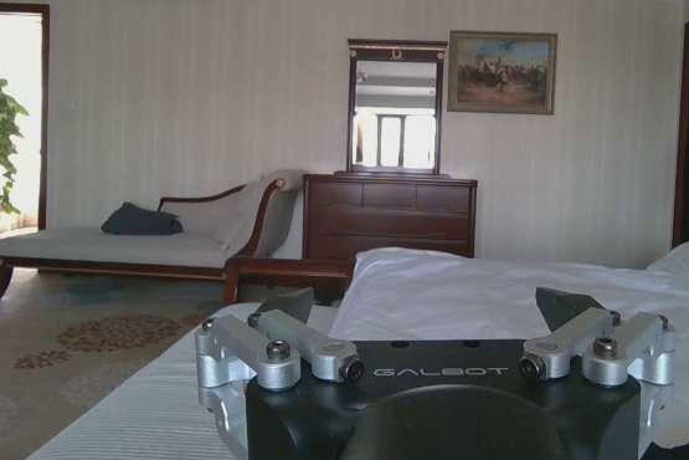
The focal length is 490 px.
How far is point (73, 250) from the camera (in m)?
3.07
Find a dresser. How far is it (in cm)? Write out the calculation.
Location: (354, 213)
Endpoints: (304, 216), (474, 216)
Span in pixels = 474 − 304 = 170 px
Physical span ≈ 113.9 cm
Distance = focal length × physical span / span in pixels = 490 × 113.9 / 170 = 328.3 cm
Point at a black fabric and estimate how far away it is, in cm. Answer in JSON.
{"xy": [130, 219], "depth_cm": 343.3}
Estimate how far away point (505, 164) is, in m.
3.74
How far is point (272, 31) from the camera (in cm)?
373.3
